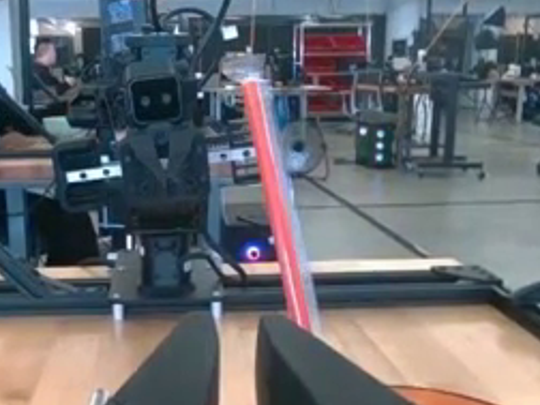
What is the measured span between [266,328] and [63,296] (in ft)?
1.962

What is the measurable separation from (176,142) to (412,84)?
3965 mm

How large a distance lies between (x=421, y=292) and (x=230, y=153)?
23.9cm

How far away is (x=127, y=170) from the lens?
0.584 metres

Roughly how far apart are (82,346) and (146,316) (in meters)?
0.081

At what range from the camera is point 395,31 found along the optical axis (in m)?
4.489

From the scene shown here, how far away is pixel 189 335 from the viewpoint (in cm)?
9.5

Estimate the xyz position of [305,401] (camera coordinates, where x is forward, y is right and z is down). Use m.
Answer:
(0.080, 0.004, 0.023)

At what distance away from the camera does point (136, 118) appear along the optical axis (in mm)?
575

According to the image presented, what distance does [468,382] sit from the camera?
0.554 metres

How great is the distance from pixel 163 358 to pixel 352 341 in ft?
1.851

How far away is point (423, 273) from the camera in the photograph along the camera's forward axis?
74.5 cm

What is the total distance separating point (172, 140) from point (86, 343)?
19.0cm

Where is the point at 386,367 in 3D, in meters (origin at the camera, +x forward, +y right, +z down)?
(0.578, 0.093, 0.134)

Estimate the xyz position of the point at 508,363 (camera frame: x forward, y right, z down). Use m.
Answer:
(0.586, 0.189, 0.130)

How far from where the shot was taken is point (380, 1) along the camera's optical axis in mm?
4429

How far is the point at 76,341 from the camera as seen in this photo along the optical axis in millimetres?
589

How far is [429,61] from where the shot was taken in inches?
173.47
